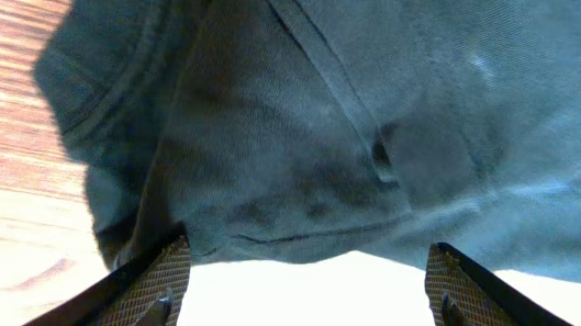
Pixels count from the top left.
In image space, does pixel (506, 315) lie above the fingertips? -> no
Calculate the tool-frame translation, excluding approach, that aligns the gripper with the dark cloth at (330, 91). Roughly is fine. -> right by 1 centimetre, up by 4 centimetres
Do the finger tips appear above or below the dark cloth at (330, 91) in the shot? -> below
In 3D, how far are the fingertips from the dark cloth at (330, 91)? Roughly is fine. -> about 5 centimetres
